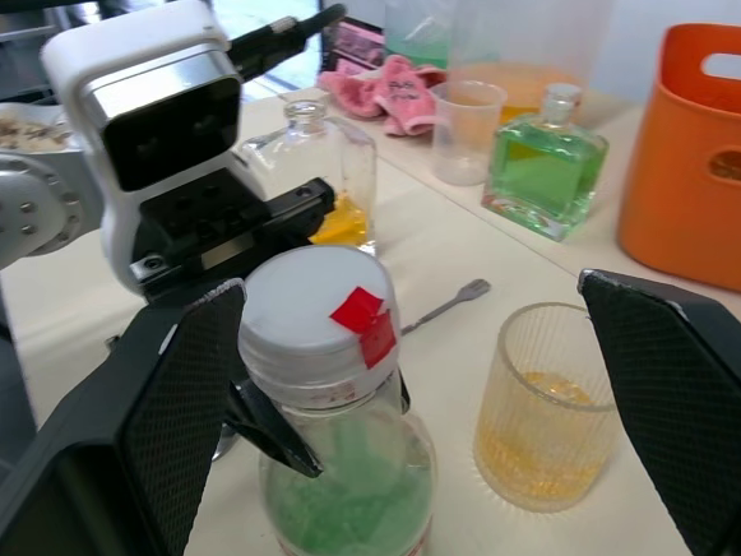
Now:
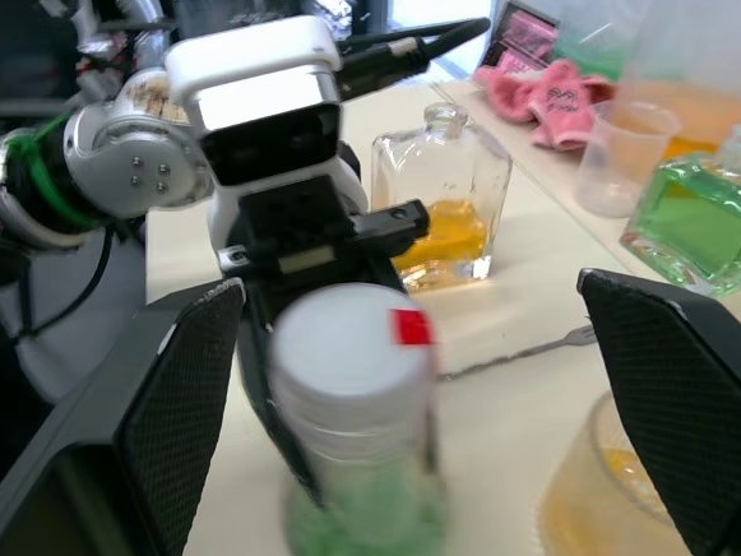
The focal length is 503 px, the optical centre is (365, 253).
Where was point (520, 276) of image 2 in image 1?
[405, 252]
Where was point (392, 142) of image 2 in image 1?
[258, 145]
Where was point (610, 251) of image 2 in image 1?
[476, 215]
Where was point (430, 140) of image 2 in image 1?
[295, 136]
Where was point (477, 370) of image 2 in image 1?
hidden
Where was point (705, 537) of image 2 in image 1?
on the gripper
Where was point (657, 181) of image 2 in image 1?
[500, 145]
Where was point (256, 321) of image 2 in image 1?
hidden
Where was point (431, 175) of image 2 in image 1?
[304, 170]
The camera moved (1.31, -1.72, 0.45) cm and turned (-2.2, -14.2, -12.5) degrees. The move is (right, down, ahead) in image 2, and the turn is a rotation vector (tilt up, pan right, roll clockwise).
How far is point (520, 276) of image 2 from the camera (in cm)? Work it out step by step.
Match in image 1: (405, 252)
Lens distortion: small
With the camera's turn undone = (405, 252) rotated by (2.2, 14.2, 12.5) degrees = (536, 255)
Parallax in y = 255 - 276 = -21 px
Pixels from centre = 255 - 253 = 2 px
Depth = (focal length * move down - pixels from centre * move ahead) / parallax = (503 * (-1.72) - 2 * 0.45) / (-21) = (-865.16 - 0.9) / (-21) = -866.06 / (-21) = 41.2 cm
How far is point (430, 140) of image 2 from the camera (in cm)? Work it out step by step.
Match in image 1: (295, 136)
Lens distortion: small
With the camera's turn undone = (295, 136) rotated by (2.2, 14.2, 12.5) degrees = (449, 116)
Parallax in y = 116 - 140 = -24 px
Pixels from centre = 116 - 253 = -137 px
Depth = (focal length * move down - pixels from centre * move ahead) / parallax = (503 * (-1.72) - (-137) * 0.45) / (-24) = (-865.16 - (-61.65)) / (-24) = -803.51 / (-24) = 33.5 cm
